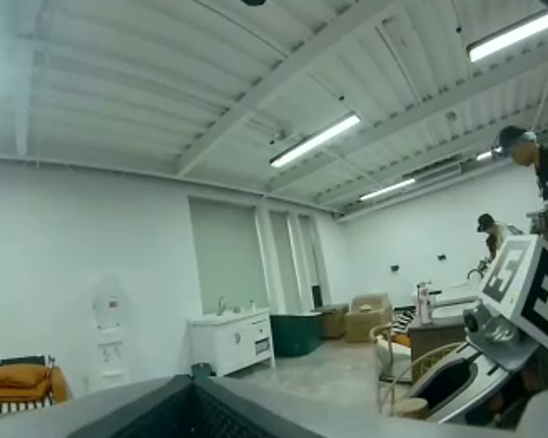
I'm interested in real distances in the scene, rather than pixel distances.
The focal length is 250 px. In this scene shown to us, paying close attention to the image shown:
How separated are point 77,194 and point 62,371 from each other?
6.484 feet

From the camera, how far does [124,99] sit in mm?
1997

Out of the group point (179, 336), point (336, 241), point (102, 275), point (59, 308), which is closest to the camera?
point (59, 308)

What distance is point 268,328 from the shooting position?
129.59 inches

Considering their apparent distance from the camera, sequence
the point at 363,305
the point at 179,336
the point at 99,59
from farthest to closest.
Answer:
1. the point at 363,305
2. the point at 179,336
3. the point at 99,59

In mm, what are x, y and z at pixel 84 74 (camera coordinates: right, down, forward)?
(-1434, -1264, 1548)

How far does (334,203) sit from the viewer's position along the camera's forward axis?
640.8 cm

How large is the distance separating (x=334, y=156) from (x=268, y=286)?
2.368m

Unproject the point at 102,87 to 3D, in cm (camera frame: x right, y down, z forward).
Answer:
(-139.6, -121.9, 175.8)

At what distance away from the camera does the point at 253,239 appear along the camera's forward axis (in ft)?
14.513

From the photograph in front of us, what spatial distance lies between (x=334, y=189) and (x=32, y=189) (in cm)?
549.8

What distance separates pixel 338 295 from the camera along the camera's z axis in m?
5.952

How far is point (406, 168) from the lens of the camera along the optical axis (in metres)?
5.078

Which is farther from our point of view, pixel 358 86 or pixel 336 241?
pixel 336 241

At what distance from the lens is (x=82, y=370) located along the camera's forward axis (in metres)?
1.753

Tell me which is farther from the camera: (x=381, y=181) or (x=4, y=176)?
(x=381, y=181)

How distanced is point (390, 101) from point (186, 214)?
9.978 feet

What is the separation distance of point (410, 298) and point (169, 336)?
5652 millimetres

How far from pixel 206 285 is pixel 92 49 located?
300.1cm

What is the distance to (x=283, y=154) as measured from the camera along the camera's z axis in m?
3.217

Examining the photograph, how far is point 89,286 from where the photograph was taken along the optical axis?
2.088 metres

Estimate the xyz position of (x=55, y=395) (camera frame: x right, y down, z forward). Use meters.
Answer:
(-1.557, 1.358, 1.143)

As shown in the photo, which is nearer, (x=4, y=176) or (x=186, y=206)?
(x=4, y=176)
